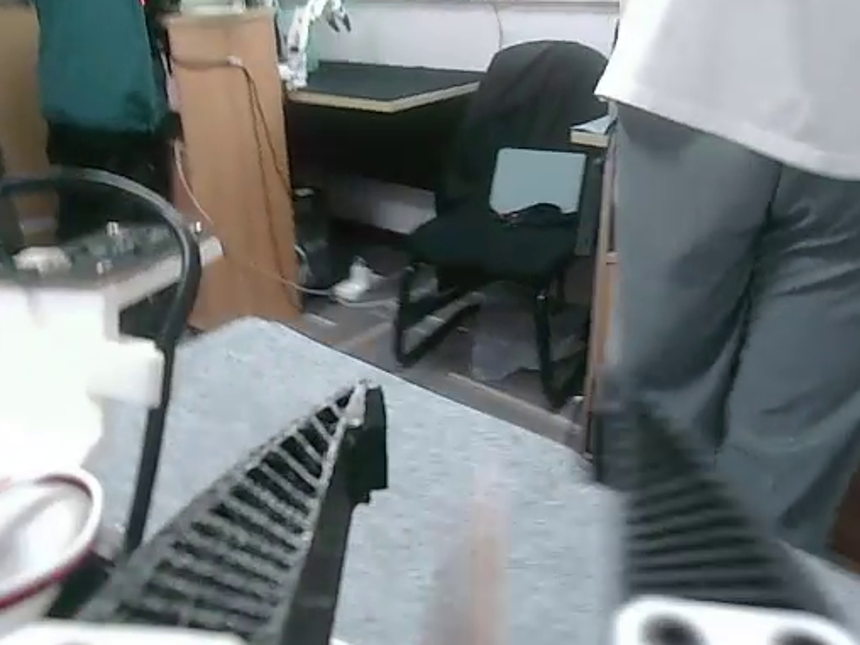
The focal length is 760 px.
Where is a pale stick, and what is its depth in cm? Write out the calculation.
Position in the image: (469, 596)
Endpoints: (436, 583), (507, 586)
Apparent size = √((507 − 436)² + (586 − 583)²) = 71 px
Real size ≈ 4.1 cm
Depth = focal length × real size / apparent size = 760 × 4.1 / 71 = 43.9 cm
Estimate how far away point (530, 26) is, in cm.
211.4
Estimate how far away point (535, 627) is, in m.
0.415
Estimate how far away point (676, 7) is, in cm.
62.4
